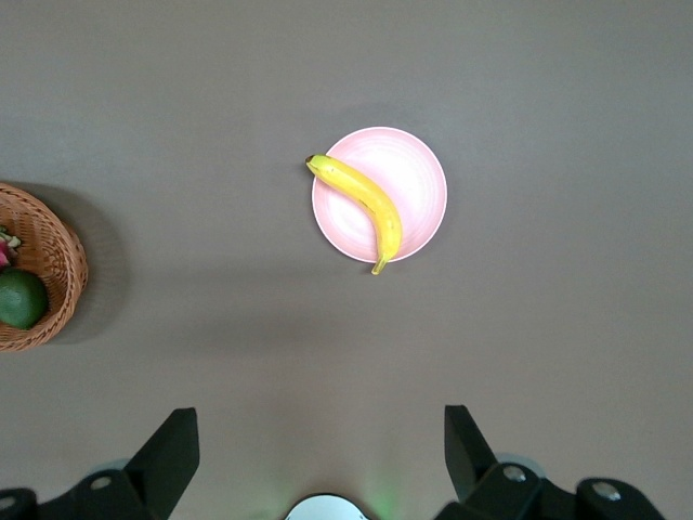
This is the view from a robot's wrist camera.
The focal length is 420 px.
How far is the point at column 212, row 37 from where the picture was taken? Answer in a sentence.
The range from the camera to the point at column 212, row 37 is 60.3 centimetres.
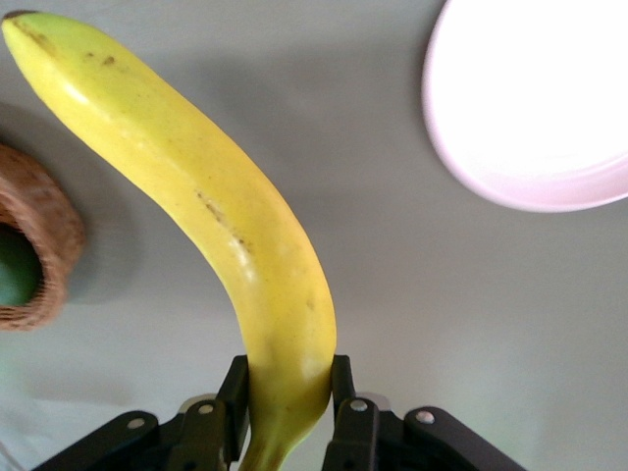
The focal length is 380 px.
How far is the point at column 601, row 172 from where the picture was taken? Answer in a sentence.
The range from the camera to the point at column 601, row 172 is 27.5 centimetres.
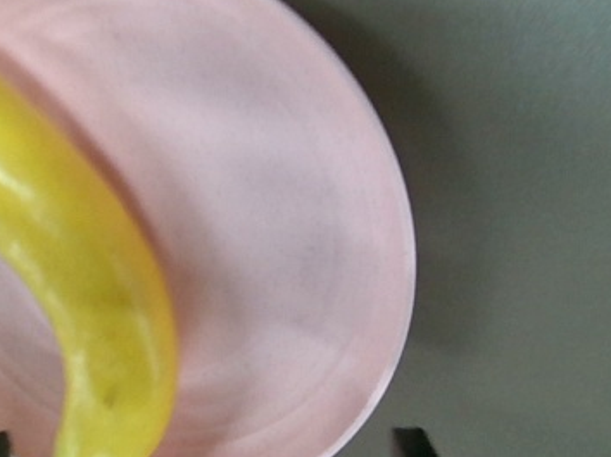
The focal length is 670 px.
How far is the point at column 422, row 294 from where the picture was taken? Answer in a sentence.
The range from the camera to the point at column 422, row 294 is 23.0 centimetres.
